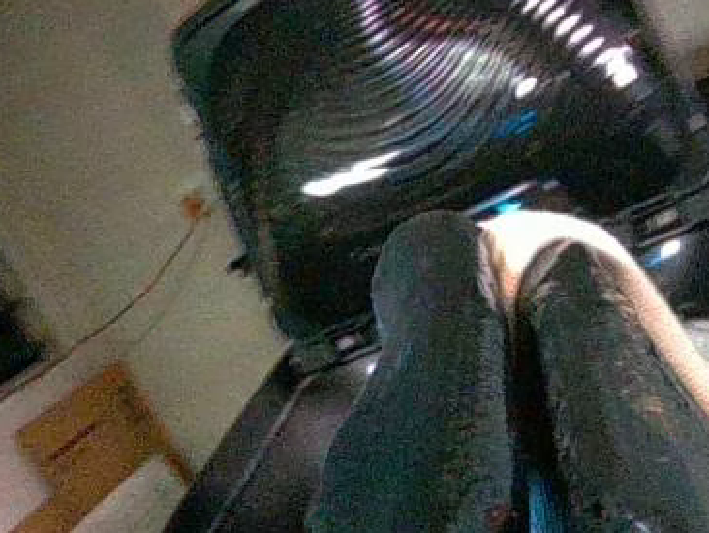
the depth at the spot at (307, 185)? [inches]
Approximately 34.5 inches.

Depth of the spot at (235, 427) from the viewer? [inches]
Approximately 36.3 inches.

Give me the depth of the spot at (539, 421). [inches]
Approximately 2.8 inches.

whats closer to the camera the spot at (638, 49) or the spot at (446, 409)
The spot at (446, 409).

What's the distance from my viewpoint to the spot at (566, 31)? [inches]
Approximately 29.1 inches.

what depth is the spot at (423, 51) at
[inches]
Approximately 31.2 inches.

